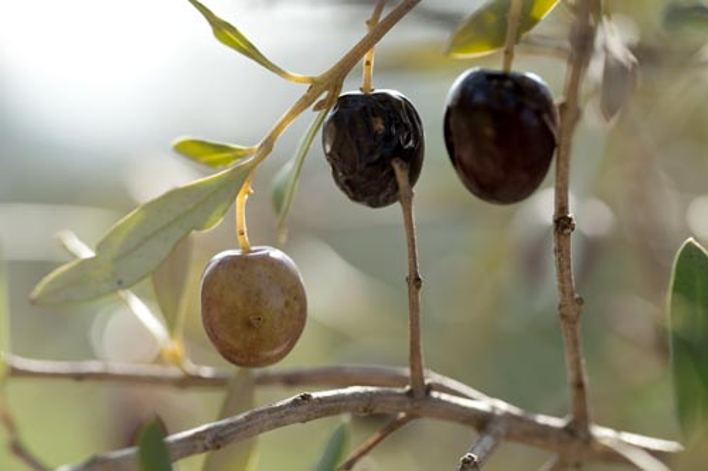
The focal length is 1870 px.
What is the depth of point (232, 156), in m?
0.323
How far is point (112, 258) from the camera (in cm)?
30.3
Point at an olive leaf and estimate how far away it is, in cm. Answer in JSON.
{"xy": [143, 239], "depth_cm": 30.1}
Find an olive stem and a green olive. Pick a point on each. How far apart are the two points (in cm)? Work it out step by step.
Olive stem: at (411, 283), depth ≈ 29.3 cm
Green olive: at (252, 304), depth ≈ 30.6 cm
Offset across the image ≈ 2.6 cm
Depth offset = 30.6 − 29.3 = 1.3 cm
Distance = √(offset across the image² + depth offset²) = √(2.6² + 1.3²) = 2.9 cm
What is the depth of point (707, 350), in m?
0.288
